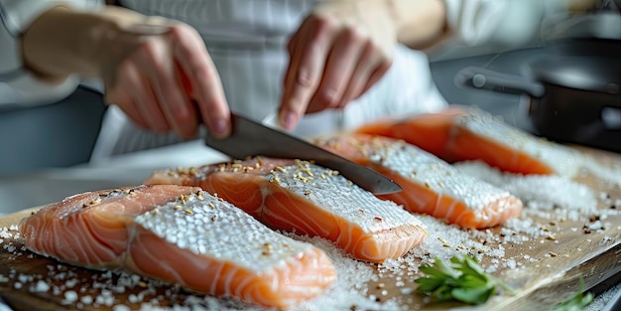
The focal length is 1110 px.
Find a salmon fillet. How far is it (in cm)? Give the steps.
Pixel: (308, 203)
Edges: (157, 171), (425, 236)
Apparent size = sqrt((425 - 157)^2 + (236 - 171)^2) = 276 px
Physical size: about 15.8 cm
Distance = focal length * physical size / apparent size = 1110 * 15.8 / 276 = 63.5 cm
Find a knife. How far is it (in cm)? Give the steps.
Pixel: (295, 149)
Edges: (207, 135), (402, 189)
Apparent size = sqrt((402 - 207)^2 + (189 - 135)^2) = 202 px
Physical size: about 12.8 cm
Distance = focal length * physical size / apparent size = 1110 * 12.8 / 202 = 70.3 cm
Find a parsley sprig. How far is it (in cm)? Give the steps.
Pixel: (458, 281)
Edges: (416, 279), (512, 290)
Apparent size = sqrt((512 - 416)^2 + (290 - 279)^2) = 97 px
Physical size: about 4.9 cm
Distance = focal length * physical size / apparent size = 1110 * 4.9 / 97 = 56.1 cm
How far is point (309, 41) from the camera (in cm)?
75.9
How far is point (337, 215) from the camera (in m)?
0.614
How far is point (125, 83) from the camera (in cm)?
73.1
